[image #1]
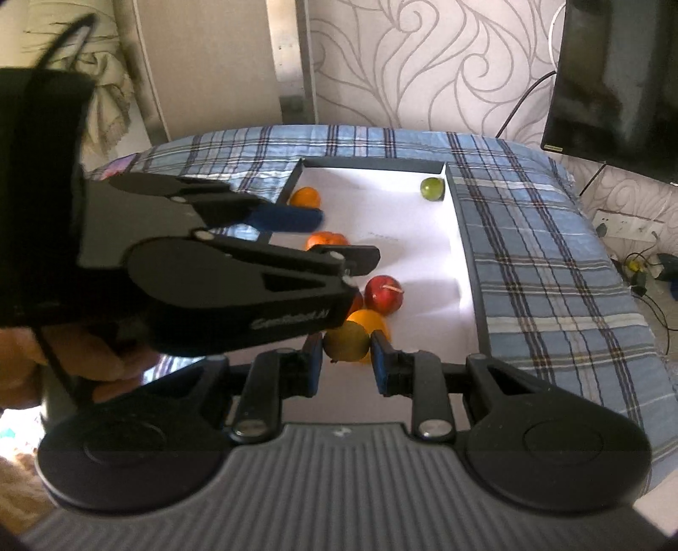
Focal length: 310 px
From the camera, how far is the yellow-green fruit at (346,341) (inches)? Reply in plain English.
It's roughly 5.1 inches from the lens.

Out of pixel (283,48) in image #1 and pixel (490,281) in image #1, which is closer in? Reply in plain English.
Pixel (490,281) in image #1, it seems.

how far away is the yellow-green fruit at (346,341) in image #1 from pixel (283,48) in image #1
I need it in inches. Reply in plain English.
That's roughly 20.4 inches.

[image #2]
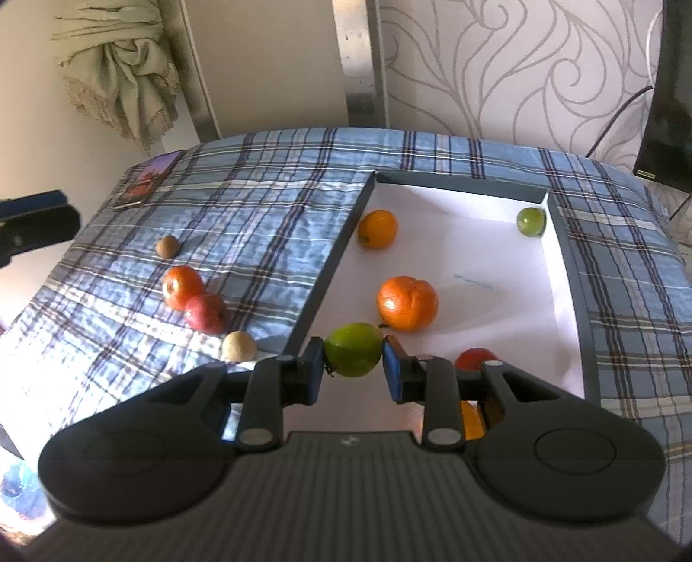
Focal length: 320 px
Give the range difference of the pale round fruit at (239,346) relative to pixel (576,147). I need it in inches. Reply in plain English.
Looks like -9.6 inches.

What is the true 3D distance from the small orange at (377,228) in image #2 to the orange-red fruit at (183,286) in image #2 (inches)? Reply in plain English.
~6.5 inches

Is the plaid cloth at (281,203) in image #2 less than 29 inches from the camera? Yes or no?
yes

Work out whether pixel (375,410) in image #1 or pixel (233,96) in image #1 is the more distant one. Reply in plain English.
Pixel (233,96) in image #1 is the more distant one.

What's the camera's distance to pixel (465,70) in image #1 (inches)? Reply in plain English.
I'd estimate 19.1 inches.

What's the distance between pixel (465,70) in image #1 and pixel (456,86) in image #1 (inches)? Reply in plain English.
1.5 inches or so.

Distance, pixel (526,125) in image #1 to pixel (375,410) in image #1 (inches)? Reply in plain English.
Close to 24.6 inches.

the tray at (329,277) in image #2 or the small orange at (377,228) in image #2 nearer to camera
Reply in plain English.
The tray is nearer the lens.

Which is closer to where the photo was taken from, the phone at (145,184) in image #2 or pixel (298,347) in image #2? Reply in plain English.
It looks like pixel (298,347) in image #2 is nearer.

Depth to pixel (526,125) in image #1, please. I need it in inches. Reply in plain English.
I'd say 21.0 inches.

